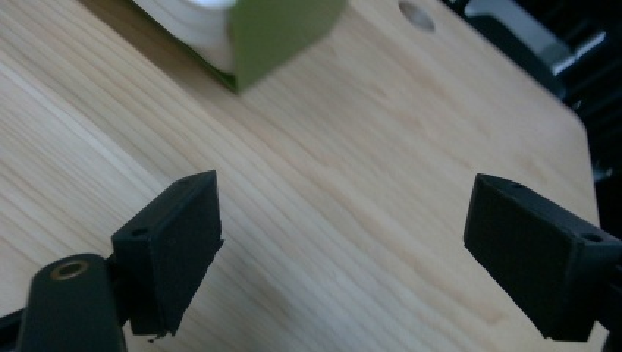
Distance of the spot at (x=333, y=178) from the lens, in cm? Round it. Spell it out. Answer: Eighteen centimetres
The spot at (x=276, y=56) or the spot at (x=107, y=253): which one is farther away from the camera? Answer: The spot at (x=276, y=56)
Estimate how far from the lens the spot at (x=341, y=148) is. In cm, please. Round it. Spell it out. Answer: Nineteen centimetres
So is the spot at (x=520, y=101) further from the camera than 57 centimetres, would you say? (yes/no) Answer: No
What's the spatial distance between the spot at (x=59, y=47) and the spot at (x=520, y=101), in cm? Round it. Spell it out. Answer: Forty centimetres
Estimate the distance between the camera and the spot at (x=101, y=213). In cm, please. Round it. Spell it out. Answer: Twelve centimetres
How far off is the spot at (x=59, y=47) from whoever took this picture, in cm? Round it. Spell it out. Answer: Fifteen centimetres
